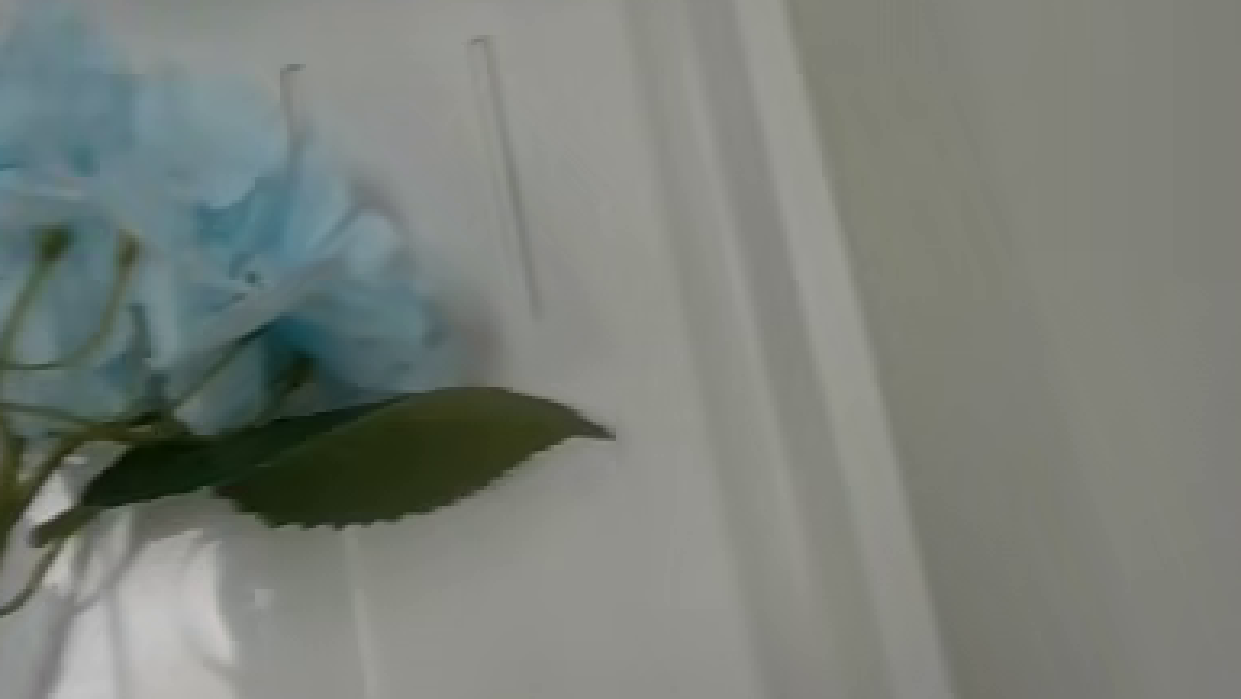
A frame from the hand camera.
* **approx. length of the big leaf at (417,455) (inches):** 2.8
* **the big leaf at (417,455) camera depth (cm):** 28.5
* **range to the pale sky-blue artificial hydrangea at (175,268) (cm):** 24.2
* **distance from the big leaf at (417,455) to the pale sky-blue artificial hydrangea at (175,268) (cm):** 7.3
